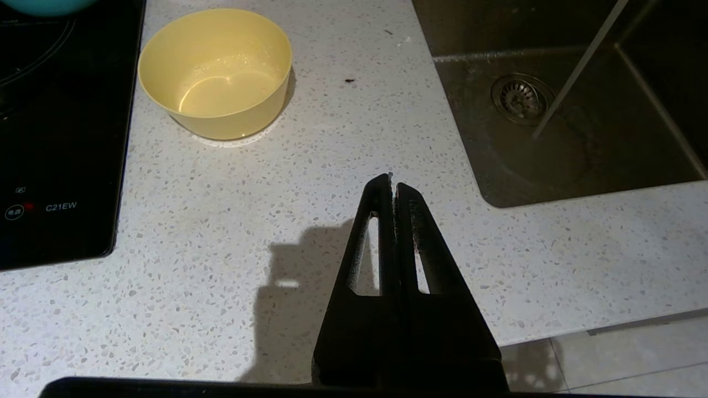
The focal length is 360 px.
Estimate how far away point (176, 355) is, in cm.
24.3
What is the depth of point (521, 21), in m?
0.619
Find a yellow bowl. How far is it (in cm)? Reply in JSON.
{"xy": [215, 71], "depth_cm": 34.8}
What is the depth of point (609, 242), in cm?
29.4
